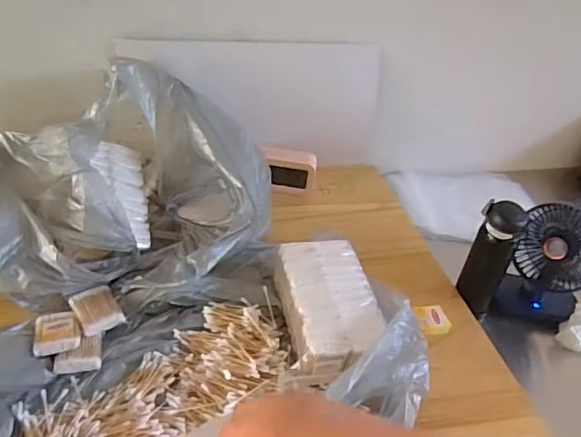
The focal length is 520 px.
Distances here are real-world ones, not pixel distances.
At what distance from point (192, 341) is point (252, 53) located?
25.87 inches

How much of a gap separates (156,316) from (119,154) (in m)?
0.282

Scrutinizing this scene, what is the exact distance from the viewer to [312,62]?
3.666 ft

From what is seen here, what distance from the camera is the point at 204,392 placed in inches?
25.77

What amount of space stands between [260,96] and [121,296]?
579 millimetres

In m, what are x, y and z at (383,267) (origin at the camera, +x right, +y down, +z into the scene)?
(0.164, 0.086, 0.905)

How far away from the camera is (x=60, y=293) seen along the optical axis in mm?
756

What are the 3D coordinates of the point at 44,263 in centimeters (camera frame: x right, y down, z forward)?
(-34.4, 6.3, 72.1)

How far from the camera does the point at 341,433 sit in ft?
1.000

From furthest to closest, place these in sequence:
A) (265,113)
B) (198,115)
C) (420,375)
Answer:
1. (265,113)
2. (198,115)
3. (420,375)

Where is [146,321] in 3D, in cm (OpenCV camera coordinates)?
(-21.4, 15.3, 76.8)

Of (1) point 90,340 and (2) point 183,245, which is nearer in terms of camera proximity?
(1) point 90,340

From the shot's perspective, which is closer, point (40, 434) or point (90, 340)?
point (40, 434)

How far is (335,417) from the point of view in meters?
0.308

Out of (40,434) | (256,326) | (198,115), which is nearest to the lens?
(40,434)

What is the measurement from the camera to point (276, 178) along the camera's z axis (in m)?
1.028

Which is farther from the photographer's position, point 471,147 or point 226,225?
point 471,147

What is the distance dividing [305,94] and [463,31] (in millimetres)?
367

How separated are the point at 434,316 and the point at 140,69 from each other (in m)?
0.620

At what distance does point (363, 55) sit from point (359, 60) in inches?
0.54

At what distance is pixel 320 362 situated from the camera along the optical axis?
669 mm

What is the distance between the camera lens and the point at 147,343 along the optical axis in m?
0.718

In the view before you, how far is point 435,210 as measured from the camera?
3.720ft
